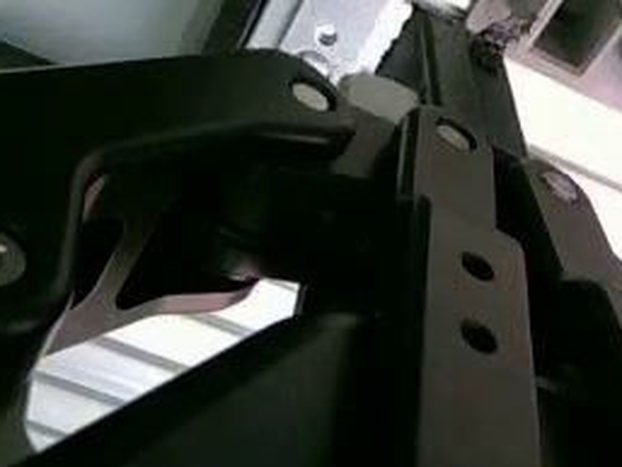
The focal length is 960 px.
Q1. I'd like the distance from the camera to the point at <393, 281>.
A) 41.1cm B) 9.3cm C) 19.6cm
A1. B

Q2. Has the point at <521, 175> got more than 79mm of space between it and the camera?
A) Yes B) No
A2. A

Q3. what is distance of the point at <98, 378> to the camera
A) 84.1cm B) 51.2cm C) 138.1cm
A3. B

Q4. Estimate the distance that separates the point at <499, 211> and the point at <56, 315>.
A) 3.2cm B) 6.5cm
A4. B

